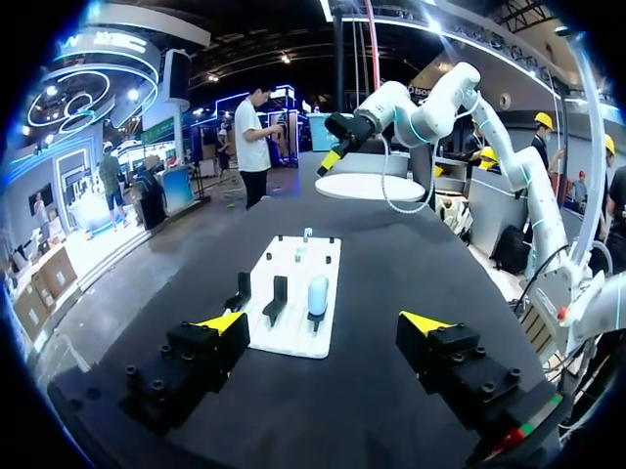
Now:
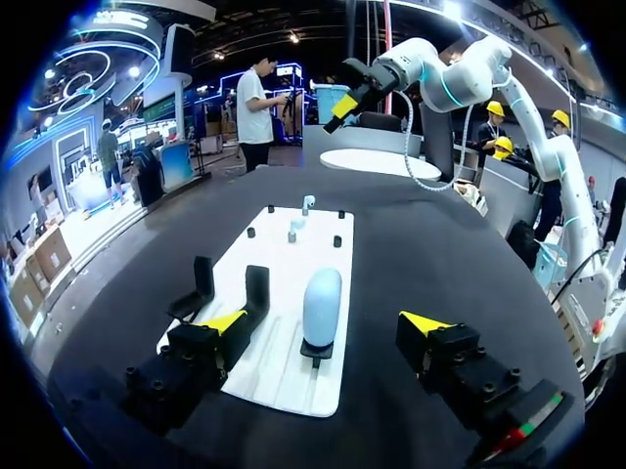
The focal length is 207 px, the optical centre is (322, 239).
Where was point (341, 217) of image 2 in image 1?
[331, 242]
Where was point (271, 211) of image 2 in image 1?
[280, 239]
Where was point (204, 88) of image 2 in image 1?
[200, 111]
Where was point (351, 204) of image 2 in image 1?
[340, 231]
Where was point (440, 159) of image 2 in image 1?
[424, 177]
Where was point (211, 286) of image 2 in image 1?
[248, 291]
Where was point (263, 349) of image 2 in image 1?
[286, 324]
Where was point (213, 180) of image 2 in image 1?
[213, 204]
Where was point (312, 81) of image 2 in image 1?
[304, 102]
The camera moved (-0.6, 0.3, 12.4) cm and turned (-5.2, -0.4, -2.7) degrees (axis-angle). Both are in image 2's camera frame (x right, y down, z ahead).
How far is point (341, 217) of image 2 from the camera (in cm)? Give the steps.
Match in image 1: (331, 242)
Lens distortion: small
Corrected for the turn = (331, 242) rotated by (5.2, 0.4, 2.7) degrees = (333, 224)
Shift in x = 333 − 341 = -8 px, too small to triangulate
Estimated depth ≈ 32.8 cm
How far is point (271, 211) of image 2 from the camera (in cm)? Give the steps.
Match in image 1: (280, 239)
Lens distortion: small
Corrected for the turn = (280, 239) rotated by (5.2, 0.4, 2.7) degrees = (282, 218)
Shift in x = 282 − 271 = 11 px
Pixels from centre = 282 − 322 = -40 px
Depth = (focal length × move right − pixels from centre × move ahead) ÷ shift = (207 × (-0.6) − (-40) × 12.4) ÷ 11 = (-124.2 − (-496)) ÷ 11 = 371.8 ÷ 11 = 33.8 cm
